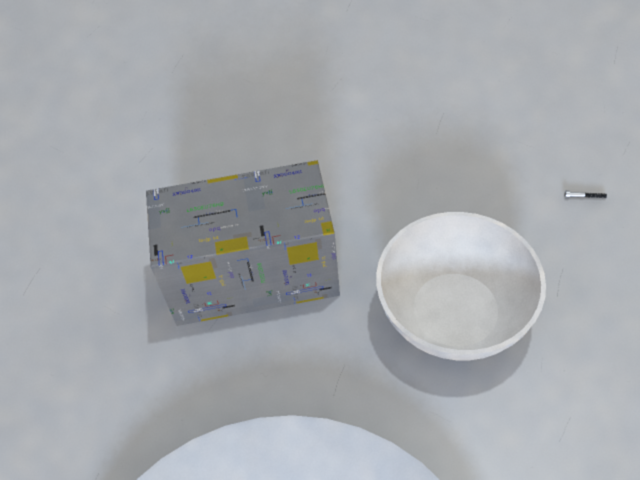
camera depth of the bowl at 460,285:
56.6 cm
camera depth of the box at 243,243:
50.7 cm
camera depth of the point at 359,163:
64.2 cm
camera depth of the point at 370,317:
56.0 cm
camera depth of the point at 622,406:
51.1 cm
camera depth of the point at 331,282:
55.5 cm
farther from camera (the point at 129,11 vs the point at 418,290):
The point at 129,11
